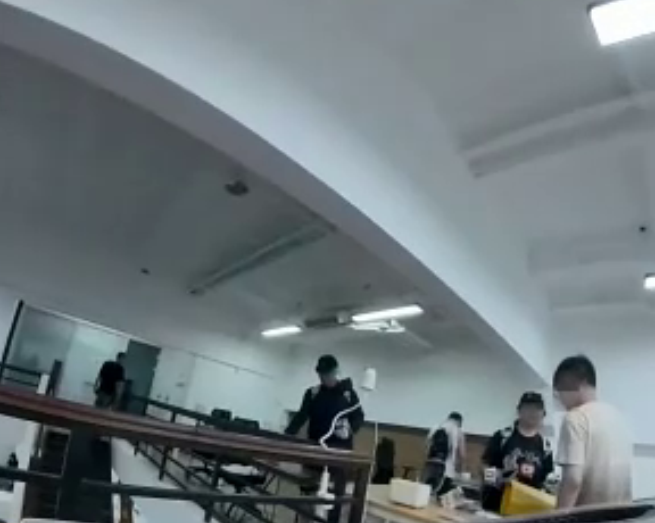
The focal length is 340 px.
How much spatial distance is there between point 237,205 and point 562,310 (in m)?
4.237

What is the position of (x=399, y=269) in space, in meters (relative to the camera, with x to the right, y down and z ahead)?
(0.435, 0.040, 2.108)

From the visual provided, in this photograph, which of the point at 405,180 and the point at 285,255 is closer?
the point at 405,180

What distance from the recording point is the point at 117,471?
3.765 metres

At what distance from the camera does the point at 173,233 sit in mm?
4574

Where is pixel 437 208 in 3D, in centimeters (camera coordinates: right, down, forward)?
(74.6, -38.1, 237.5)

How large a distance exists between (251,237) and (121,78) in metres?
3.393

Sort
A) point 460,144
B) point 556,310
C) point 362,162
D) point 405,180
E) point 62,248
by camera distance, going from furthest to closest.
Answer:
point 62,248 > point 556,310 > point 460,144 > point 405,180 > point 362,162

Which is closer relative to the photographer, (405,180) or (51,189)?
(405,180)

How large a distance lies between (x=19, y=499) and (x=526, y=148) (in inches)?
231.72

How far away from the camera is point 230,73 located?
139.4 cm

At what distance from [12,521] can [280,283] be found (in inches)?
192.14

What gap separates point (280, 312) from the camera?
242.14 inches

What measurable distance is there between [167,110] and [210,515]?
275.0 centimetres

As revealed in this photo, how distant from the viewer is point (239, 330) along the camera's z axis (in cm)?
638.6

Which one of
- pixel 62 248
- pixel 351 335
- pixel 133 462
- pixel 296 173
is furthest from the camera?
pixel 351 335

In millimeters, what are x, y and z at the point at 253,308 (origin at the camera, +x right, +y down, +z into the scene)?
(-1366, 830, 6236)

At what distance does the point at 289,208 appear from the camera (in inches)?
151.86

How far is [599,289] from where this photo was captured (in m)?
3.712

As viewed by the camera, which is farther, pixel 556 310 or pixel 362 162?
pixel 556 310

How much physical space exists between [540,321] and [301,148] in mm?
3543

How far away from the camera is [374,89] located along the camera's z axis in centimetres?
220.9

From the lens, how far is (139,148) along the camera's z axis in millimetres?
3245
